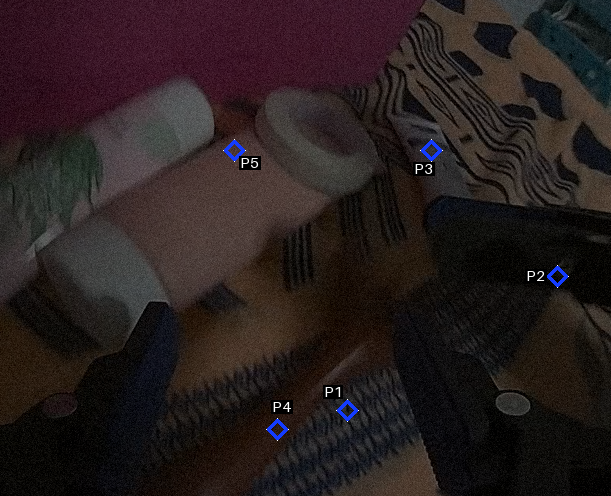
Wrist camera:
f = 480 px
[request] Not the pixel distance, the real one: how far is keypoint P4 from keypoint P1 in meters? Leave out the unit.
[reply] 0.032
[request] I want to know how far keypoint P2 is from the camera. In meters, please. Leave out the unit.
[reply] 0.121
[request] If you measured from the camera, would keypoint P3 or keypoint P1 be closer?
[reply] keypoint P1
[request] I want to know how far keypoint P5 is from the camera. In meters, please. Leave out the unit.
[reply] 0.193
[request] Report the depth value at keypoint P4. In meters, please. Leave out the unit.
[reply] 0.153
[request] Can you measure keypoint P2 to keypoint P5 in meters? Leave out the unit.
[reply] 0.131
